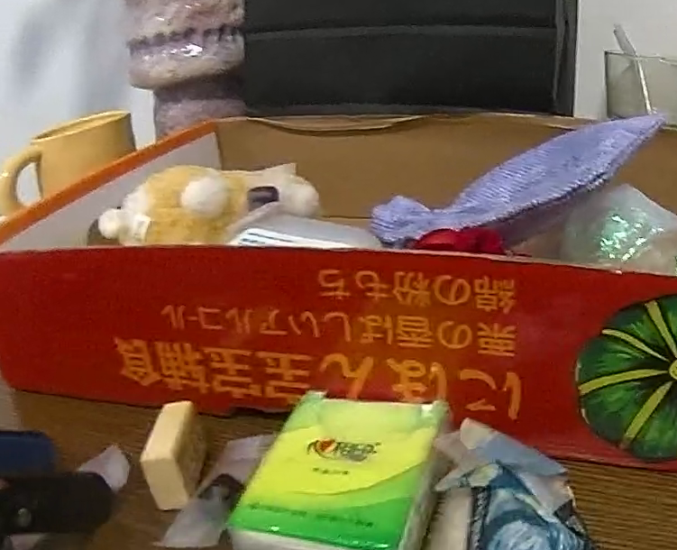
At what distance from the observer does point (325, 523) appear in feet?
0.537

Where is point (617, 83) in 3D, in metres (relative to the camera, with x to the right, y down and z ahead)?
(0.212, -0.163, 0.492)

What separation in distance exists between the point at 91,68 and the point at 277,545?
0.759m

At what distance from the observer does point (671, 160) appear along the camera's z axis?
0.348m

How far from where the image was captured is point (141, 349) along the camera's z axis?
0.812ft

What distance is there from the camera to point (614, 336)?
0.580 feet

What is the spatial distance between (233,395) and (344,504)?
8.4 centimetres

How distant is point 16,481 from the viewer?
0.168 metres

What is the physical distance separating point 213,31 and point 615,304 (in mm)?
489

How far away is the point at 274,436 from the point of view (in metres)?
0.220

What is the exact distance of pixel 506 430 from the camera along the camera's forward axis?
0.672ft

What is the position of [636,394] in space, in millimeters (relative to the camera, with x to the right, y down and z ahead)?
(87, 34, 181)

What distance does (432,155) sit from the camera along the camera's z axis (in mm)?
403

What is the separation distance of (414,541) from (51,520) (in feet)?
0.353

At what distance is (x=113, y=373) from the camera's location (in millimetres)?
261

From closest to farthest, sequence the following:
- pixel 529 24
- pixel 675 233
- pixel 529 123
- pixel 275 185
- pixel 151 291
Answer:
pixel 151 291
pixel 675 233
pixel 275 185
pixel 529 123
pixel 529 24

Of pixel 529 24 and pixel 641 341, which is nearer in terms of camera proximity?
pixel 641 341

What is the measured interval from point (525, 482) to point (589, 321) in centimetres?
5.6

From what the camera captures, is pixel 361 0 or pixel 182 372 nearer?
pixel 182 372

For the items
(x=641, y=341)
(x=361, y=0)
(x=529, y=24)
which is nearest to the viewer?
(x=641, y=341)

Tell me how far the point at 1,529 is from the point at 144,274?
103mm

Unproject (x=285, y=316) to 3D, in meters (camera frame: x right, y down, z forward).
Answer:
(-0.017, 0.013, 0.216)

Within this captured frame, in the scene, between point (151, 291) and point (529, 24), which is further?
point (529, 24)
